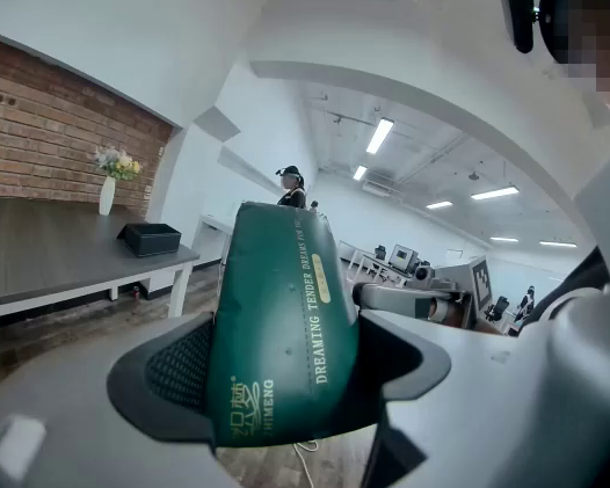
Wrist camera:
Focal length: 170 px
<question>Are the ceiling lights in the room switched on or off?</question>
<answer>The ceiling lights are switched on.</answer>
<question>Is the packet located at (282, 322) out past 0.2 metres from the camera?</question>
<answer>No</answer>
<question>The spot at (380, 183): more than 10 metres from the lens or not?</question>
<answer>No</answer>
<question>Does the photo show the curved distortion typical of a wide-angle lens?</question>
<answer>Yes, the scene is visibly curved and stretched, as is typical of a wide-angle lens.</answer>
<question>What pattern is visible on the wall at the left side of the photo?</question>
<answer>The wall displays rows of reddish-brown bricks.</answer>
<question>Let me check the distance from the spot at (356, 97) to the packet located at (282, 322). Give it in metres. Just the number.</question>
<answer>3.22</answer>
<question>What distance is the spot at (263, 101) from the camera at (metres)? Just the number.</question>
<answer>1.60</answer>
